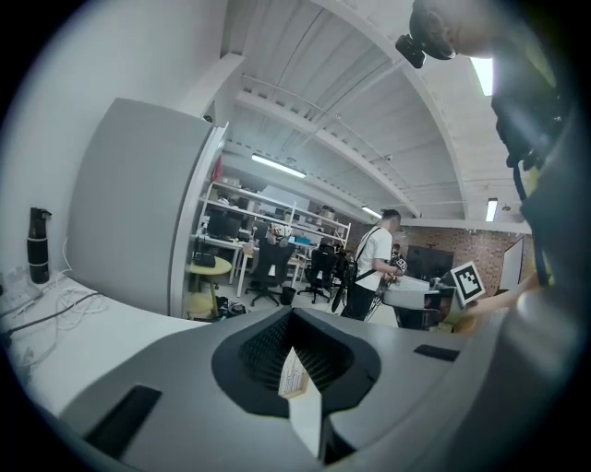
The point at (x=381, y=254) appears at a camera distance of 116.9 centimetres.
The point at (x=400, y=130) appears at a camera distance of 138.9 centimetres.
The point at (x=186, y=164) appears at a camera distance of 39.9 centimetres.
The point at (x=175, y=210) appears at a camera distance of 40.4 centimetres.
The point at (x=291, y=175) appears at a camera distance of 375.0 centimetres.
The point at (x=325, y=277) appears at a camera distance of 262.8 centimetres.
